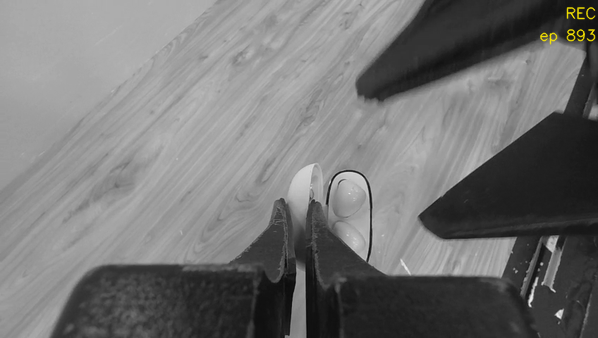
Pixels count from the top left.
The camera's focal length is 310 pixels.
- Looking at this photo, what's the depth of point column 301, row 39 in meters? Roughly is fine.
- 0.61 meters
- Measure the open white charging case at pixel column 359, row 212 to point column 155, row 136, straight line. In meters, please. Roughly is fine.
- 0.47 meters
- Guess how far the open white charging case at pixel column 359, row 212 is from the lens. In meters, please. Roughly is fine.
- 0.15 meters
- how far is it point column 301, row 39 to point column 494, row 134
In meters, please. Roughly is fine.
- 0.40 meters
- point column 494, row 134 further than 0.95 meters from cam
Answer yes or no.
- No
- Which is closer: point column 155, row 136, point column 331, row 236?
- Point column 331, row 236
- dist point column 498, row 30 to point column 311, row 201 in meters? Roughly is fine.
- 0.10 meters
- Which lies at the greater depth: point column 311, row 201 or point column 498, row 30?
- Point column 311, row 201
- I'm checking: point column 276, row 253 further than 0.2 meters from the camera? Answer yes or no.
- No
